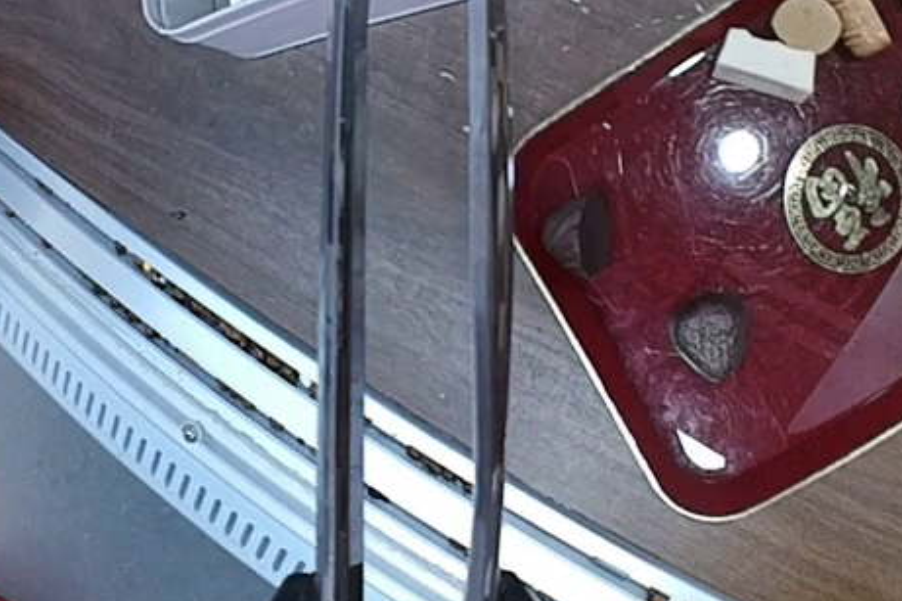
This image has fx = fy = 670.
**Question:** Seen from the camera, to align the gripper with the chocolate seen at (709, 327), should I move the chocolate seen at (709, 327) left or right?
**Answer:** left

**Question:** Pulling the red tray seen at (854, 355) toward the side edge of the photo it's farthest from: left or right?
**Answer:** left

